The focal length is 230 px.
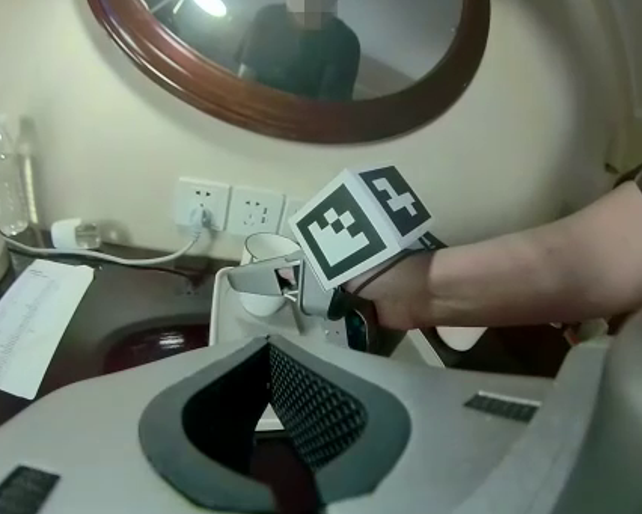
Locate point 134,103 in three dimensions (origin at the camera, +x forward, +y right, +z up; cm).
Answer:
(21.7, -27.2, 23.1)

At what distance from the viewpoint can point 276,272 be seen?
0.213m

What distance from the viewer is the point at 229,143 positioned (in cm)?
31.0

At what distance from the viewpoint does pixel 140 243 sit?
0.340 meters

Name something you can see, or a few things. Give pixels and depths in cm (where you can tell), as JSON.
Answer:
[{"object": "water bottle", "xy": [8, 180]}, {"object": "cup", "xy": [265, 250], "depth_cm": 28.7}, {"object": "tray", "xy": [232, 311], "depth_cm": 28.6}]

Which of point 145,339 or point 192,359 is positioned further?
point 145,339

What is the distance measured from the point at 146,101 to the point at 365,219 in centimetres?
35.9

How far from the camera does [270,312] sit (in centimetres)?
30.4

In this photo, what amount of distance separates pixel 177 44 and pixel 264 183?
26.0 centimetres

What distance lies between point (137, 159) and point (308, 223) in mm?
322

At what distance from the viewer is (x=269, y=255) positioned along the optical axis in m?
0.286

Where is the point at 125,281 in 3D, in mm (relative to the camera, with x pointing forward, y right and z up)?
(260, -285, -47)

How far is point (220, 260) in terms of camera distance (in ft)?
1.355

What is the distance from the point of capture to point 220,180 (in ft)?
1.103

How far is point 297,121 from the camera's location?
30.7 centimetres

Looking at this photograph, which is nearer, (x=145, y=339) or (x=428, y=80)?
(x=145, y=339)

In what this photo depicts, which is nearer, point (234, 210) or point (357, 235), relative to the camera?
point (357, 235)

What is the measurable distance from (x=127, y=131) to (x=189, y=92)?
0.418ft
